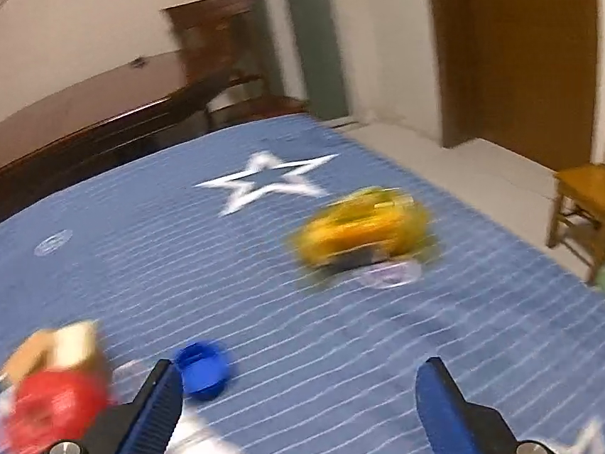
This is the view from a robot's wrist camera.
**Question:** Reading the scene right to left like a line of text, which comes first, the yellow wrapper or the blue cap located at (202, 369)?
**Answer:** the yellow wrapper

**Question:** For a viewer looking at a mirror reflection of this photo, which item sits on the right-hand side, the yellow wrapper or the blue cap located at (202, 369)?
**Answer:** the blue cap

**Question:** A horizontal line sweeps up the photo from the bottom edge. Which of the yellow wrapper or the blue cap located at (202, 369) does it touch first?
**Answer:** the blue cap

